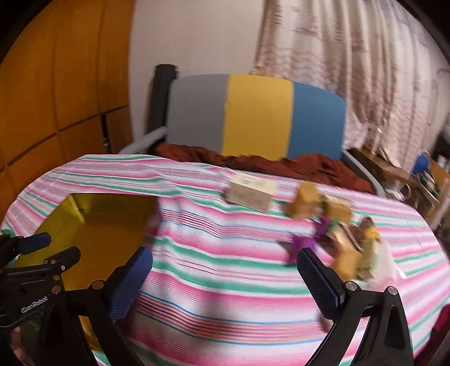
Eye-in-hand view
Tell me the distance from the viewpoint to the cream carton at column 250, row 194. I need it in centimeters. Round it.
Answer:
35 cm
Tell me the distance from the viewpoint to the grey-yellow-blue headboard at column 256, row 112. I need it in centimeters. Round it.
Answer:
88 cm
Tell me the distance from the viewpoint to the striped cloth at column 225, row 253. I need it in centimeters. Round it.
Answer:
27 cm
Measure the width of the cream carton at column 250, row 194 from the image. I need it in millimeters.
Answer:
92 mm
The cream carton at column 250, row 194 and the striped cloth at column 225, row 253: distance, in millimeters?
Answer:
134 mm
